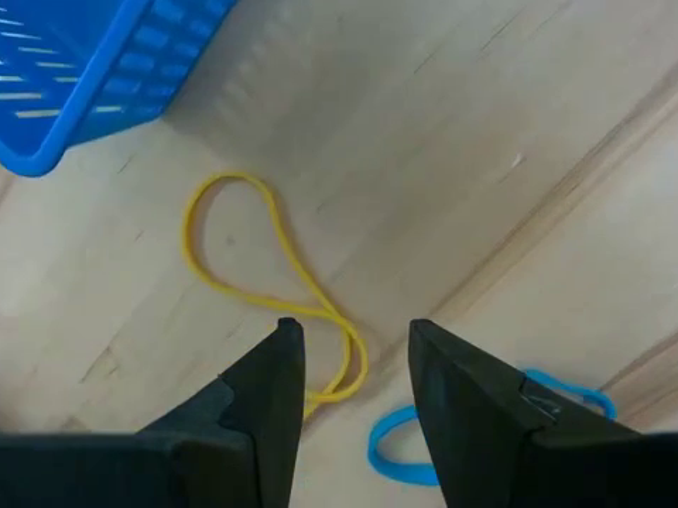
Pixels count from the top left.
I'm trying to aim at the blue basket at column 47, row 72 — tell me the sideways and up/down shift.
left by 8.9 cm, up by 6.1 cm
How far in front of the end effector tip, along its axis, is the blue basket?
4.7 cm
